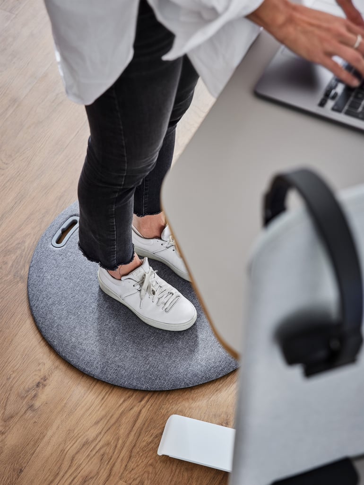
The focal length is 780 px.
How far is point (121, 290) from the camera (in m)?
1.77
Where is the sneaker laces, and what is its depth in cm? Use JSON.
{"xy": [158, 291], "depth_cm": 177.9}
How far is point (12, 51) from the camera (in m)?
2.37
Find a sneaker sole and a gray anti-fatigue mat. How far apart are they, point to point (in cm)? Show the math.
Sneaker sole: pixel (145, 318), depth ~ 178.1 cm
Gray anti-fatigue mat: pixel (115, 324), depth ~ 179.3 cm
Gap in the image plane ~ 7.2 cm
Depth gap = 179.3 - 178.1 = 1.2 cm
Distance = sqrt(gap in the image plane**2 + depth gap**2) = sqrt(7.2**2 + 1.2**2) = 7.3 cm
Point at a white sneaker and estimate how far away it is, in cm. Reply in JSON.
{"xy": [150, 298], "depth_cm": 177.4}
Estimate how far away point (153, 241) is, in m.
1.85
